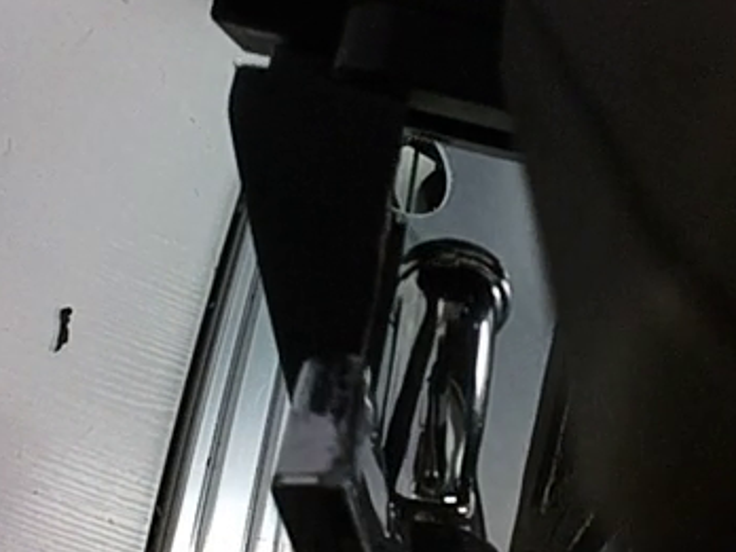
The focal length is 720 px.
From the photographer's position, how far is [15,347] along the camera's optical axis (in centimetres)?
35.4

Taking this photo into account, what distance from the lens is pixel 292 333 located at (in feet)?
0.30

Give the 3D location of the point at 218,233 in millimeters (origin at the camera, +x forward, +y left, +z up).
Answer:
(456, 96, 26)

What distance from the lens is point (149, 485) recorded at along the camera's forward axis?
372mm

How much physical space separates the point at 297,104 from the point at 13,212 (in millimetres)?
354

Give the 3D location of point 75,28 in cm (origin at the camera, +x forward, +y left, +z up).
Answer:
(44.1, 20.1, 16.3)

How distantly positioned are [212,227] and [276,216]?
0.38m

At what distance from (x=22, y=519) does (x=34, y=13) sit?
314mm

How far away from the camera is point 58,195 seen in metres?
0.40

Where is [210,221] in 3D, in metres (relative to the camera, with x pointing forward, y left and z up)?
(0.455, 0.101, 0.034)

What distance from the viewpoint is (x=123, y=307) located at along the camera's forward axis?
401 millimetres

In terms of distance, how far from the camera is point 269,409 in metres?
0.42

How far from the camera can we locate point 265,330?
43.9 centimetres

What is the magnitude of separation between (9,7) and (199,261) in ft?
0.70

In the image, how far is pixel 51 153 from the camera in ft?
1.32

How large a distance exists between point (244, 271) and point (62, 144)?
0.14 metres

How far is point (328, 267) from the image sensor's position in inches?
3.44
